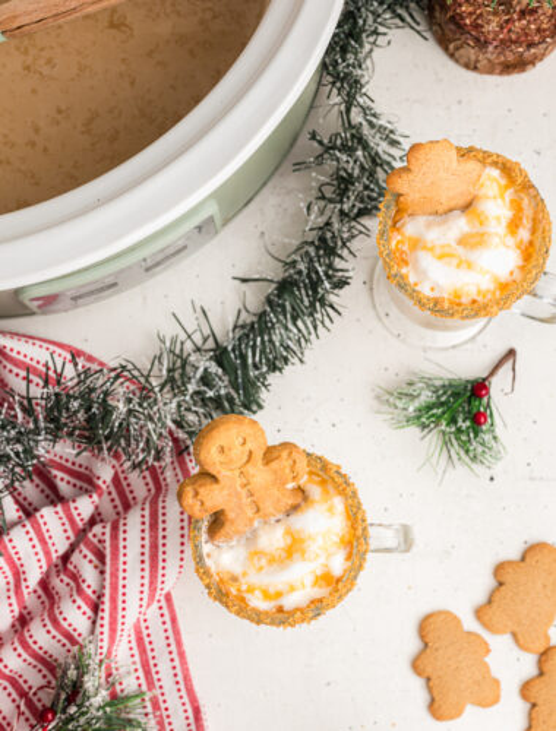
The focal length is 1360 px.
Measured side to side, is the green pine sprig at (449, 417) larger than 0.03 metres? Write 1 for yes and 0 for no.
1

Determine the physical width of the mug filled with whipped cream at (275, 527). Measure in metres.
About 0.078 metres

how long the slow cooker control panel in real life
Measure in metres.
About 0.094 metres

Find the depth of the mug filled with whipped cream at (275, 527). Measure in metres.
About 0.594 metres

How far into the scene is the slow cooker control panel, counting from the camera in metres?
About 0.613 metres

